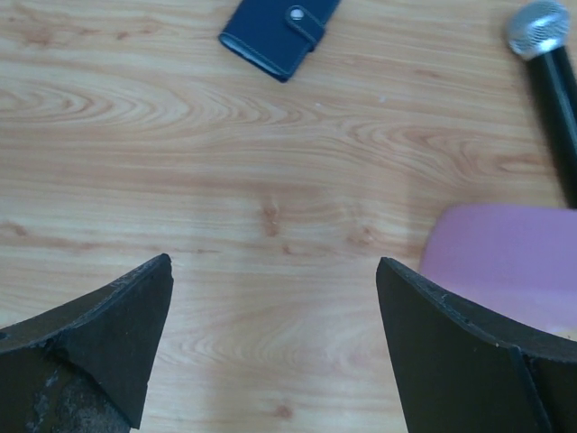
How far does the camera sit from the point at (297, 130)? Tell me briefly. Looks like 36.4 cm.
How far does the camera sit from the point at (306, 69)? Tell me briefly. Looks like 37.1 cm.
How far does the camera sit from the point at (312, 63)? Tell me briefly. Looks like 37.2 cm.
How far does the camera sit from the point at (246, 283)? Tell me briefly. Looks like 34.1 cm.
How far does the camera sit from the point at (226, 310)? Tell me briefly. Looks like 33.6 cm.
How far does the camera sit from the point at (48, 30)? Tell me briefly. Looks like 33.2 cm.
How much distance separates the camera from the point at (167, 193)? Tell me briefly. Close to 33.7 cm.
